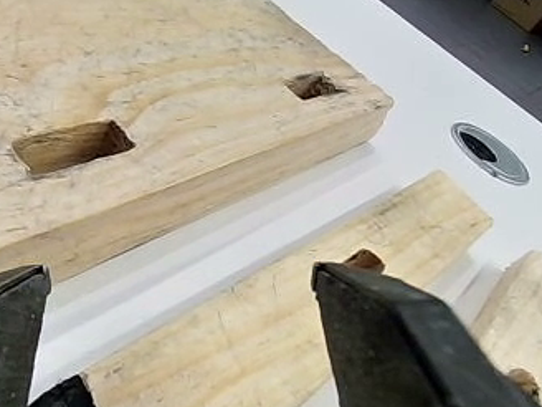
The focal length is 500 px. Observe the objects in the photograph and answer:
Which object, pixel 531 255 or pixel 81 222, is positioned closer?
pixel 81 222

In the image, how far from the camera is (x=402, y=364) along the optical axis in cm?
6.8

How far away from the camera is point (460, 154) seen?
0.344m

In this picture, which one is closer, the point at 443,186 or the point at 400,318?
the point at 400,318

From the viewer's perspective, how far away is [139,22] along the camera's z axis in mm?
211

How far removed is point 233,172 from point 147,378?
0.295 ft

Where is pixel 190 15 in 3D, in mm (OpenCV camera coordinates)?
(-38, -87, 239)

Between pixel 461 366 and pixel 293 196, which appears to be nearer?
pixel 461 366

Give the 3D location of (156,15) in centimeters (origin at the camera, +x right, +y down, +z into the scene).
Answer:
(-5.1, -8.2, 22.2)

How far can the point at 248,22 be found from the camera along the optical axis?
0.875 feet

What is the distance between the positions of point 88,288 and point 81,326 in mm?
13

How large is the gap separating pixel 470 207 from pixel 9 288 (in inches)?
8.66

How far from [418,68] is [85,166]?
1.123 ft

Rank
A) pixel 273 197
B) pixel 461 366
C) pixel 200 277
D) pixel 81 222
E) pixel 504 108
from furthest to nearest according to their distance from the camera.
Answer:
1. pixel 504 108
2. pixel 273 197
3. pixel 200 277
4. pixel 81 222
5. pixel 461 366

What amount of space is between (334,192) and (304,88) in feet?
0.177

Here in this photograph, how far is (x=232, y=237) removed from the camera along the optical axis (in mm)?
190

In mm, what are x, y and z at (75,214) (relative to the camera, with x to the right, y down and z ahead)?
(-50, 3, 123)

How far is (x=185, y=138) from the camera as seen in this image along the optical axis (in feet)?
0.557

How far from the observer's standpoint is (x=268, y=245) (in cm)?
19.7

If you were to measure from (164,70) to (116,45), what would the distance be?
0.067ft

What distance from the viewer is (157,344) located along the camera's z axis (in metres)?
0.116

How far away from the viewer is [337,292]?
9.4 cm

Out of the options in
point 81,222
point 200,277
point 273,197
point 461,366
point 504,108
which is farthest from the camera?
point 504,108
